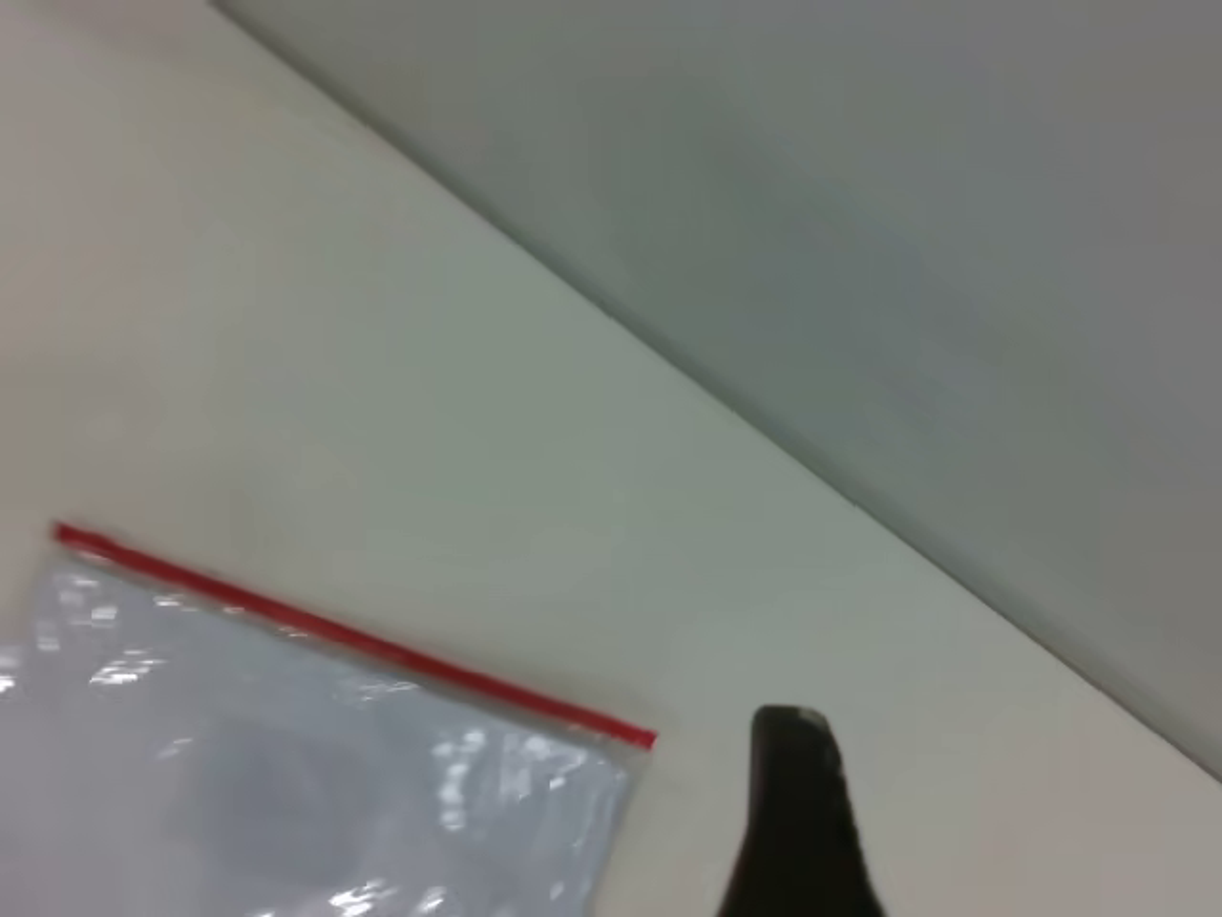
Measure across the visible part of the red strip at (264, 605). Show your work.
Actual span: about 33.1 cm
Edges: (54, 530), (651, 743)
Span in pixels = sqrt((651 - 54)^2 + (743 - 530)^2) = 634 px
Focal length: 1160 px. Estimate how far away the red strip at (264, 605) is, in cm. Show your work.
Distance from the camera = focal length * actual span / span in pixels = 1160 * 33.1 / 634 = 60.6 cm
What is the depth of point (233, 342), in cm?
67.0
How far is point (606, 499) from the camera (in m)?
0.64
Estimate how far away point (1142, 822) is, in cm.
59.0
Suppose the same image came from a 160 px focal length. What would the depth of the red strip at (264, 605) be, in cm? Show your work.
Distance from the camera = focal length * actual span / span in pixels = 160 * 33.1 / 634 = 8.4 cm
